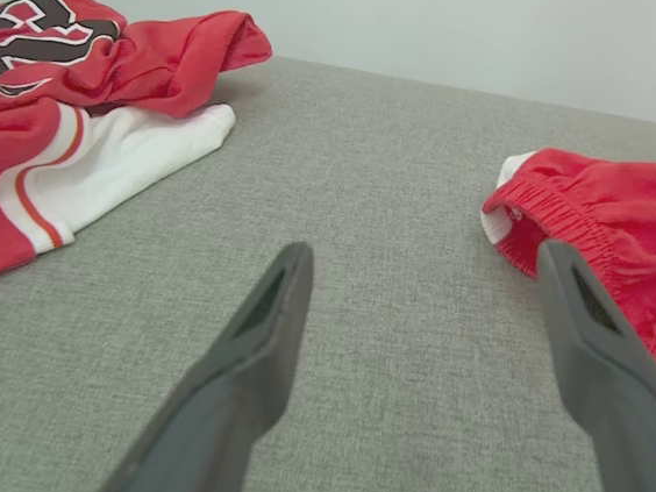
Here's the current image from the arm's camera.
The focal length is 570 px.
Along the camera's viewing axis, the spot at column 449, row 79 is 573 millimeters out.
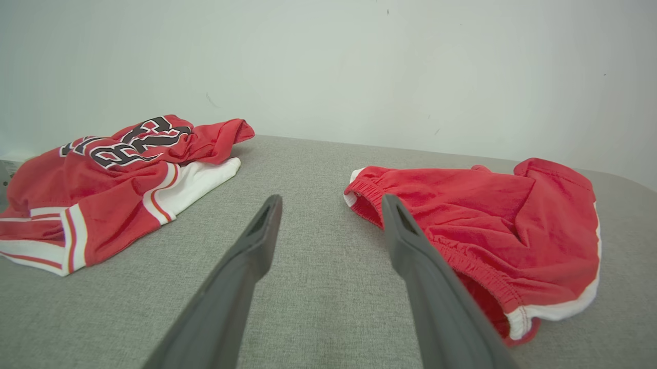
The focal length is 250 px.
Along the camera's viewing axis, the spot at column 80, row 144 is 223 millimeters out.
